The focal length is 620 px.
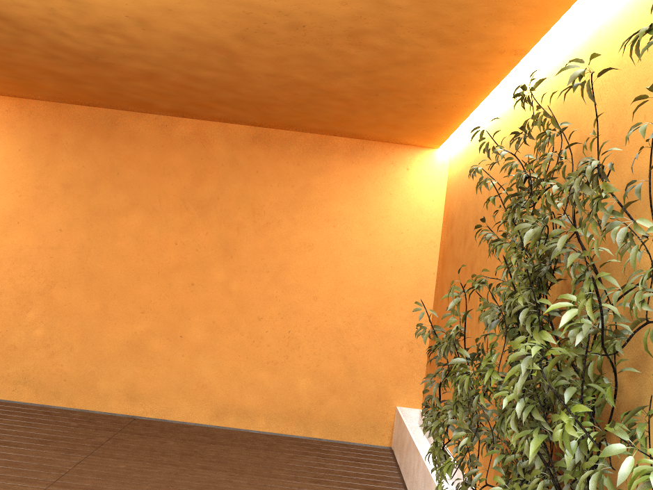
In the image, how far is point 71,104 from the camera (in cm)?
622

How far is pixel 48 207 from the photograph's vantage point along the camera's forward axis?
6.18 metres

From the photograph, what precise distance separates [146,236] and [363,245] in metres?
2.17

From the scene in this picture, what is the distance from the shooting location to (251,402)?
240 inches

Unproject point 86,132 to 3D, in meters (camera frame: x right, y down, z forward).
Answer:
(-2.42, -1.13, 6.21)

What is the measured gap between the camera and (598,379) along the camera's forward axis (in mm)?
2016

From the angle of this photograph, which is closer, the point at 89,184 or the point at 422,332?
the point at 422,332

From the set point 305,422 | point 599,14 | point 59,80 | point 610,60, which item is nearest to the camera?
point 610,60

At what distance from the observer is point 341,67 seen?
4.07 meters

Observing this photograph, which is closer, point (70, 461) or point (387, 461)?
point (70, 461)

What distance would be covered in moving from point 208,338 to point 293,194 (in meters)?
1.66

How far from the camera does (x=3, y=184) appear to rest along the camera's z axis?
6.19 meters

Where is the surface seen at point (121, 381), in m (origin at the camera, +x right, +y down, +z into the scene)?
(-2.03, 1.35, 6.11)

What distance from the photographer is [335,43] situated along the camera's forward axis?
3.65 m

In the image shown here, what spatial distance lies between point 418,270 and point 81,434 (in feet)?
11.2

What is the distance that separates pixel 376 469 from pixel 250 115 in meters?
3.37

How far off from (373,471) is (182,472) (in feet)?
5.24

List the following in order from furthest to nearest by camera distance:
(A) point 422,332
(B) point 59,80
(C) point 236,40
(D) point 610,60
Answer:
(B) point 59,80 → (C) point 236,40 → (A) point 422,332 → (D) point 610,60

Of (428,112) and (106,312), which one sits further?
(106,312)

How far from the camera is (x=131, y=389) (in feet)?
20.0

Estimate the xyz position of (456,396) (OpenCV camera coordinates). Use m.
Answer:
(0.56, 0.65, 2.66)

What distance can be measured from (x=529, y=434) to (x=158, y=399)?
16.3 feet

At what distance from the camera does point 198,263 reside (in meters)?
6.16
